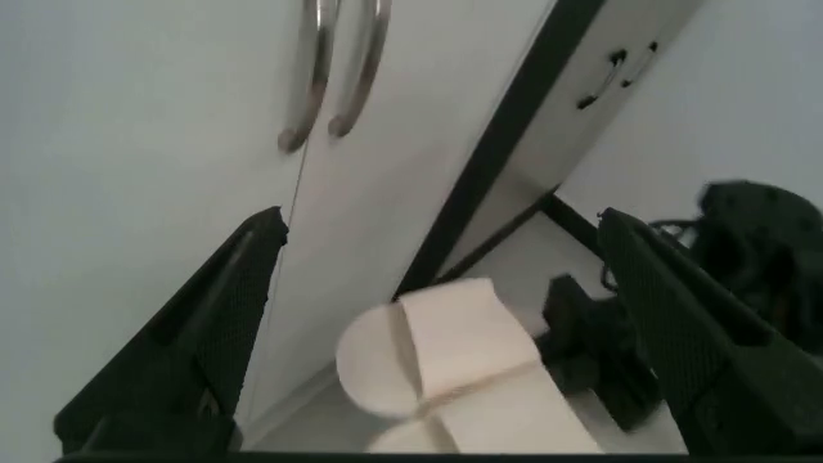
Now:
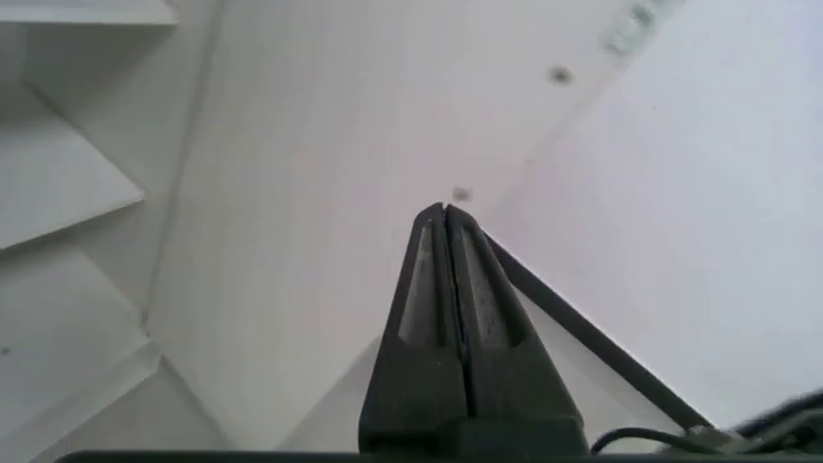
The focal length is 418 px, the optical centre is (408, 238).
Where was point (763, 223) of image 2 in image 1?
out of view
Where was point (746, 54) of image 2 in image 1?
out of view
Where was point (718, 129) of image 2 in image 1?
out of view
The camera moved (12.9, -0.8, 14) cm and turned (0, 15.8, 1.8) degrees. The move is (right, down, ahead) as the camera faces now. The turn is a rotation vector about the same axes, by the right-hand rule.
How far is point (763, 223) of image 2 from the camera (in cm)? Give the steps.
In image 1: out of view, so can't triangulate
Depth by eye ≈ 45.4 cm
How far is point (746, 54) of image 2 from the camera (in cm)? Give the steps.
In image 1: out of view, so can't triangulate
Depth by eye ≈ 40.6 cm
